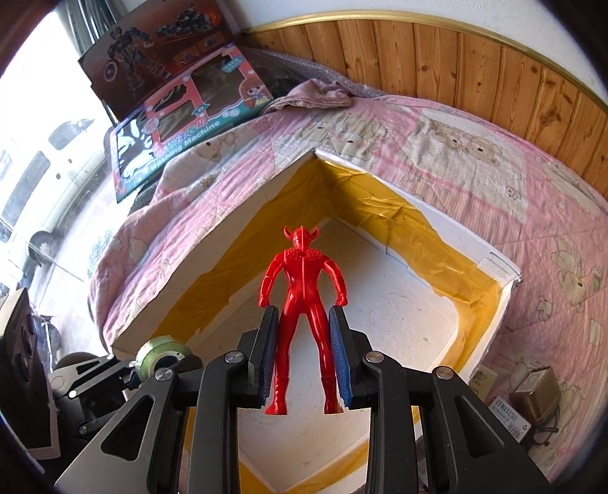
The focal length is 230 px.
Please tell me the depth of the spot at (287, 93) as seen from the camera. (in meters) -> About 0.503 m
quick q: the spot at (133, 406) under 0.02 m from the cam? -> No
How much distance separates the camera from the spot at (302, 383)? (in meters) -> About 0.218 m
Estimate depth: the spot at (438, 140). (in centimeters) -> About 34.9 cm
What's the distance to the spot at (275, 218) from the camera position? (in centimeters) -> About 23.6 cm
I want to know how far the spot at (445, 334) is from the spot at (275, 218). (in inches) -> About 8.5 in
